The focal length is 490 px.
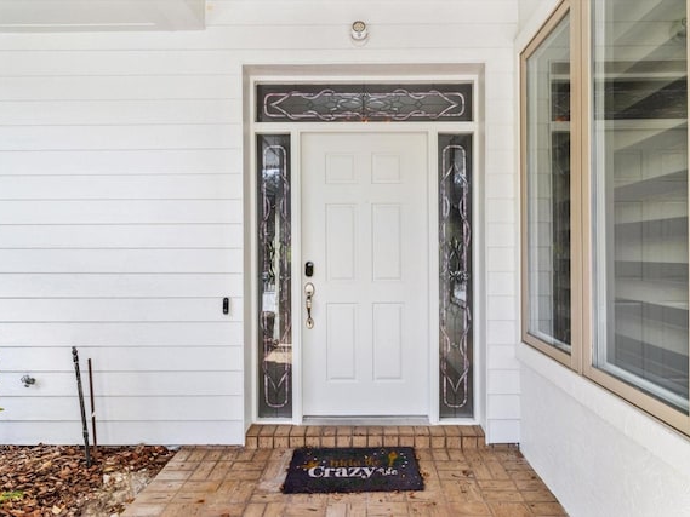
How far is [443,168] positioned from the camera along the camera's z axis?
10.4ft

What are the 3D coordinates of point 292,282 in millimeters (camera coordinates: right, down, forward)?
(-341, 160, 3221)

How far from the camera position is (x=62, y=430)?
3111mm

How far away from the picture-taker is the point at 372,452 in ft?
9.59

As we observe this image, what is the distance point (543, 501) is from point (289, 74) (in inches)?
112

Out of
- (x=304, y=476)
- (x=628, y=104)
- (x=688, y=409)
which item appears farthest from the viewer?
(x=304, y=476)

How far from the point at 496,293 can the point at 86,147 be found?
107 inches

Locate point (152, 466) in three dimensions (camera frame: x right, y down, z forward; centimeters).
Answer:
(-111, 120, 285)

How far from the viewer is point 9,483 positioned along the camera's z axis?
2654 millimetres

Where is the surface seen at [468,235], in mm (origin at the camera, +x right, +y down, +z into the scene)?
(818, -152, 3185)

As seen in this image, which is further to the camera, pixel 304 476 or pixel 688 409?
pixel 304 476

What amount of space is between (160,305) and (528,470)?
2.39m

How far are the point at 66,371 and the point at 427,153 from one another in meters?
2.69

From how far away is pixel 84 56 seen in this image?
10.1 feet

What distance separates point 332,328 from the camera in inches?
128

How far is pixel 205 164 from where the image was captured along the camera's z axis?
3.05m

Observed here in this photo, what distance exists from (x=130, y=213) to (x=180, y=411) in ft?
4.18

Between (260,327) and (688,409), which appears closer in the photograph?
(688,409)

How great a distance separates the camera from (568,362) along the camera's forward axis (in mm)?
2243

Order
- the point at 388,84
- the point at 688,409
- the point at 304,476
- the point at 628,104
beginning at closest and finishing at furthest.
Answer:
the point at 688,409, the point at 628,104, the point at 304,476, the point at 388,84

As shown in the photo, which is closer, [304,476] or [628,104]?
[628,104]

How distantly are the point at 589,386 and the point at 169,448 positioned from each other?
96.5 inches

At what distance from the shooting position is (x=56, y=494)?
100 inches
